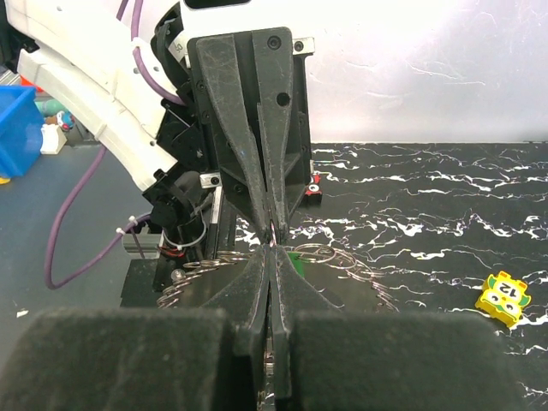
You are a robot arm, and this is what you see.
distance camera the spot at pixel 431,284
19.1 inches
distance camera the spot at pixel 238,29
7.8 inches
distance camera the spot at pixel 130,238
20.7 inches
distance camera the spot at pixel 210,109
7.9 inches
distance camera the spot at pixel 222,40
7.2 inches
